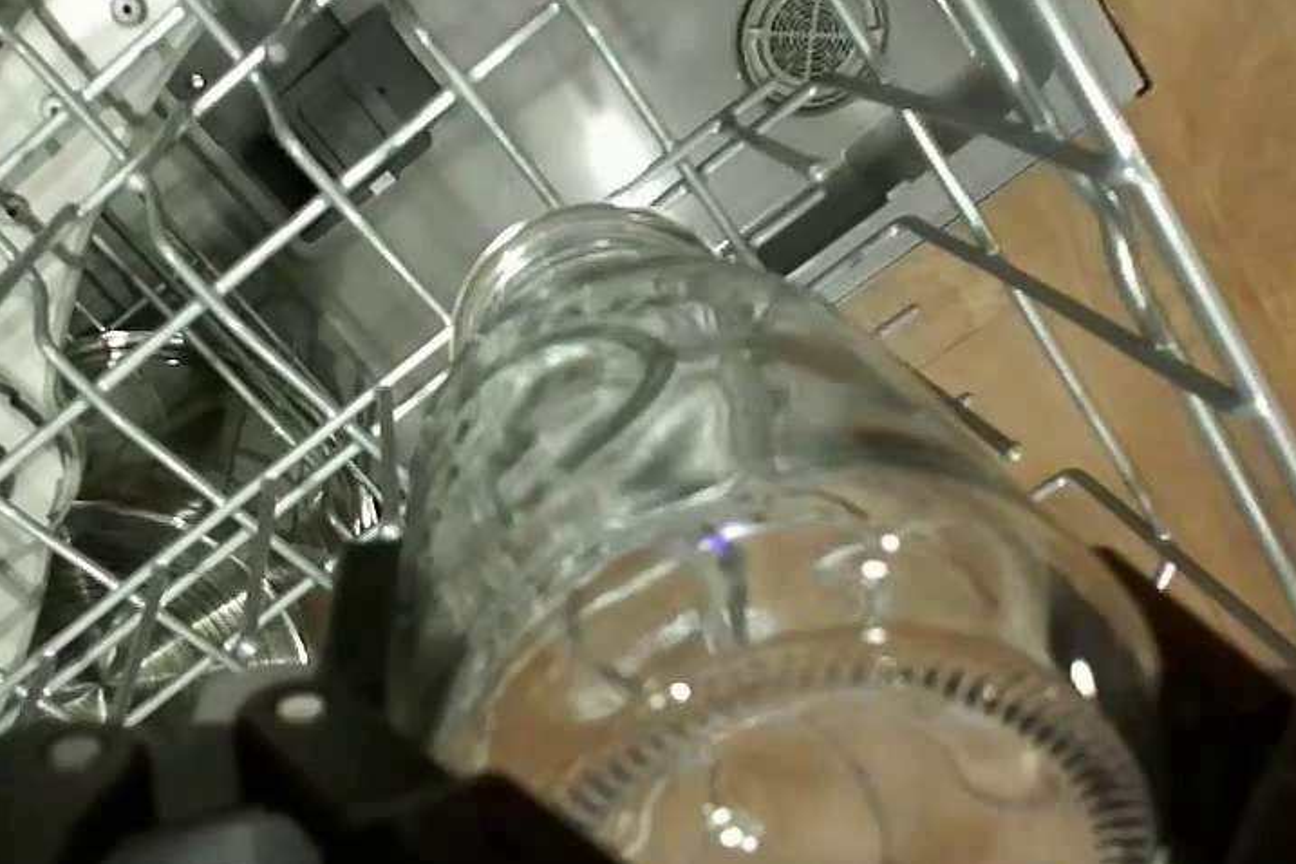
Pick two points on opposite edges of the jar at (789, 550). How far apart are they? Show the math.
Actual span ≈ 7.4 cm
Opposite edges: (405, 546), (1090, 554)
Span in pixels = sqrt((1090 - 405)^2 + (554 - 546)^2) = 685 px
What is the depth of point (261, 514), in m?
0.355
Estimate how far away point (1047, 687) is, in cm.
12.5
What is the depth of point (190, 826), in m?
0.111
